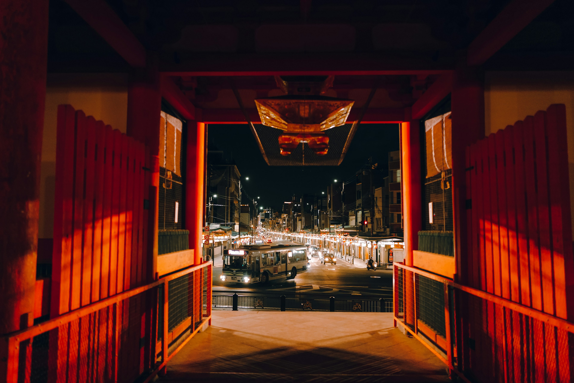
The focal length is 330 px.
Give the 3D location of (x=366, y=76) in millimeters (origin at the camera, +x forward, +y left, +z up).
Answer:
(7191, -1703, 2471)

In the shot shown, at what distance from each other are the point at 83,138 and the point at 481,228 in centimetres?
483

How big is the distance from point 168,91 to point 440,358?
6.48 m

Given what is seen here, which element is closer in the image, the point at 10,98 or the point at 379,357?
the point at 10,98

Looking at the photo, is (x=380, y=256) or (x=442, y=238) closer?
(x=442, y=238)

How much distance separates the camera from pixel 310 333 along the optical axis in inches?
271

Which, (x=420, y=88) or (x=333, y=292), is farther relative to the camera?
(x=333, y=292)

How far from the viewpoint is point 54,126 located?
540 cm

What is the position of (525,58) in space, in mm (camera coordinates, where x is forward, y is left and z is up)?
(5520, -3932, 2185)

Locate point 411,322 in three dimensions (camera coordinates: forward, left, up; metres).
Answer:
(6.82, -2.54, -2.67)

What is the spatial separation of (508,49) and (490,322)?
4345 mm

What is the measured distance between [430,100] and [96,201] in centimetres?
611

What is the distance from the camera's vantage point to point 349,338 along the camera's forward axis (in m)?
6.63

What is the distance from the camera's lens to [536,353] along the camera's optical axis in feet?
10.8

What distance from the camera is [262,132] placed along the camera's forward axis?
24.4 feet

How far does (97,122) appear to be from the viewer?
3689mm

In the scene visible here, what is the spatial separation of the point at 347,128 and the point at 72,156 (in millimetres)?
5515

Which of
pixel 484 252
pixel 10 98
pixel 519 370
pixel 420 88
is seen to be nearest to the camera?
pixel 10 98

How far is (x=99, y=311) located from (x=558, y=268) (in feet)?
15.3

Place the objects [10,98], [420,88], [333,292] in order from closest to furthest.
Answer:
1. [10,98]
2. [420,88]
3. [333,292]

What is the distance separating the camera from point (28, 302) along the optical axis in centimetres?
291

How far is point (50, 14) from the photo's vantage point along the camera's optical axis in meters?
5.46

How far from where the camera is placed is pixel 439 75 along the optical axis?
624 cm
